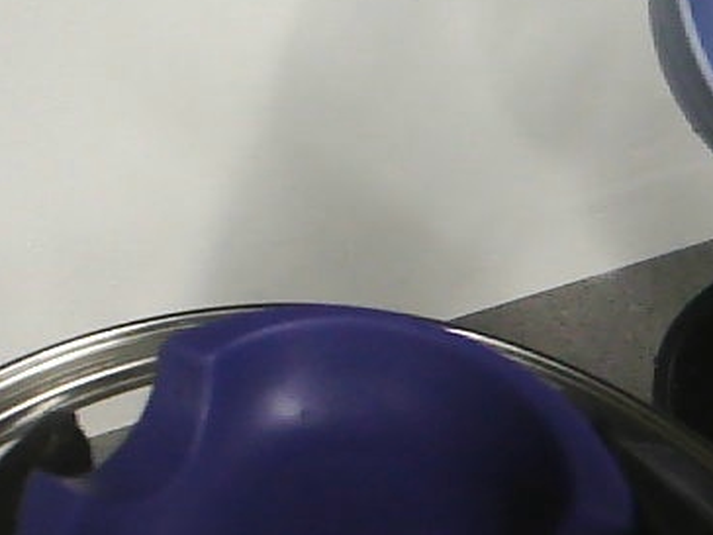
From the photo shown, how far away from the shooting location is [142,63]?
381 millimetres

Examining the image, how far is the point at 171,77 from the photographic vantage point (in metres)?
0.39

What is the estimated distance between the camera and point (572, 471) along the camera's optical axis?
104 millimetres

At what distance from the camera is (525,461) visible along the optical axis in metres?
0.11

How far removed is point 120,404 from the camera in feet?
0.49

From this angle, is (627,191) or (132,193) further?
(627,191)

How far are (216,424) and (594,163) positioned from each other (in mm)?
417

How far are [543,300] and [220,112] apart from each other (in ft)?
0.74

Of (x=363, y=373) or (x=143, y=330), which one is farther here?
(x=143, y=330)

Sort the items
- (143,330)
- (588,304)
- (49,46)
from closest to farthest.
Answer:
(143,330)
(49,46)
(588,304)

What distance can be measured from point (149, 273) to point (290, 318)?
325 millimetres

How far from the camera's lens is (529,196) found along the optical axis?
1.631 ft

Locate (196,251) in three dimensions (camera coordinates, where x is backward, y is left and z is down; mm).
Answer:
(-440, 73, -7)

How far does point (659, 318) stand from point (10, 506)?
474 mm

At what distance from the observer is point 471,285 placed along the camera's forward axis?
51.8 centimetres

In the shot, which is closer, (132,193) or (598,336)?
(132,193)

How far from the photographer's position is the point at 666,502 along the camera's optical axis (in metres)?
0.10

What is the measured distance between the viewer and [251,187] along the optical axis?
432mm

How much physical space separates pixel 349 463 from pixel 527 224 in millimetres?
404

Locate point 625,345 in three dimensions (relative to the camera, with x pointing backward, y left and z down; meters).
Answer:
(-0.505, -0.138, 0.040)

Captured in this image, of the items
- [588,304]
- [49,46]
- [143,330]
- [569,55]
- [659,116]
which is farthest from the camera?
[588,304]

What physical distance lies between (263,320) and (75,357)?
0.241 ft

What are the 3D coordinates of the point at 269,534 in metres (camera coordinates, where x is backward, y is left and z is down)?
(-0.110, 0.010, 0.030)
